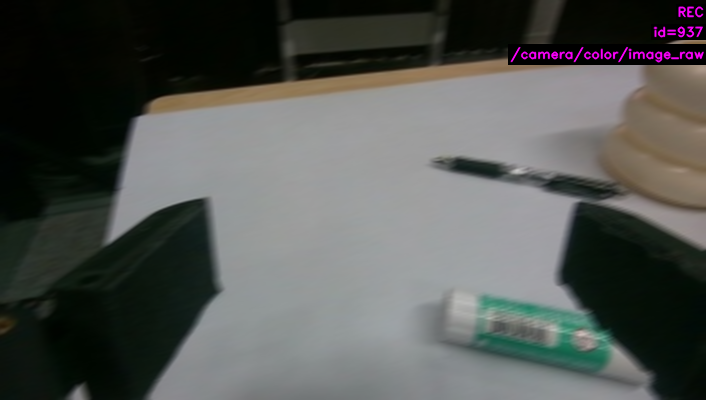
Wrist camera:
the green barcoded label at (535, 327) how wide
0.024 m

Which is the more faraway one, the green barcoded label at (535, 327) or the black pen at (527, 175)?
the black pen

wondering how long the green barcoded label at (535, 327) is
0.057 m

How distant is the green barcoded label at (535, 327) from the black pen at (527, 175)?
0.156 m

